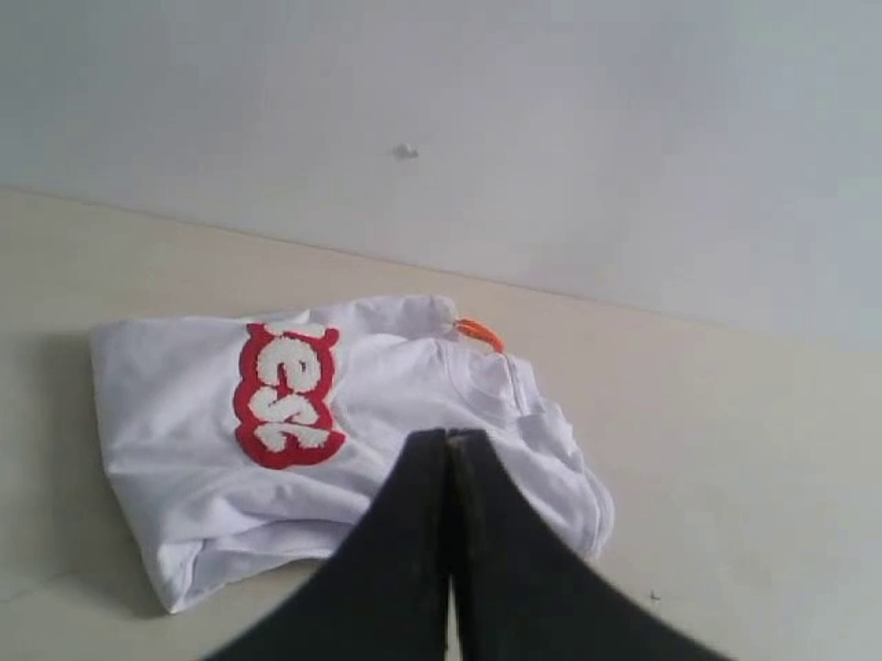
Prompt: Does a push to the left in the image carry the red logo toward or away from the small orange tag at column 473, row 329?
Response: Away from

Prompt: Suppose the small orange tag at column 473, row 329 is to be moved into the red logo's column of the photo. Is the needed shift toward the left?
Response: Yes

